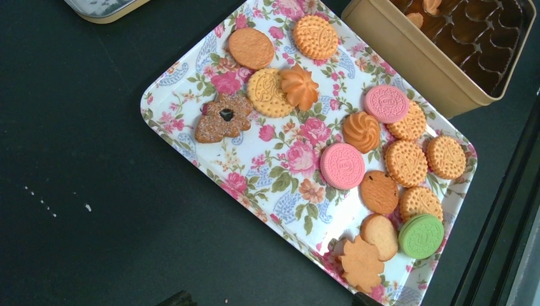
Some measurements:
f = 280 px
gripper opening for the pink cookie located at x=387, y=100: 1.8 in
the orange swirl cookie located at x=360, y=124 width (real): 1.6 in
true distance the pink cookie located at x=387, y=100 to the orange swirl cookie located at x=360, y=124: 1.8 in
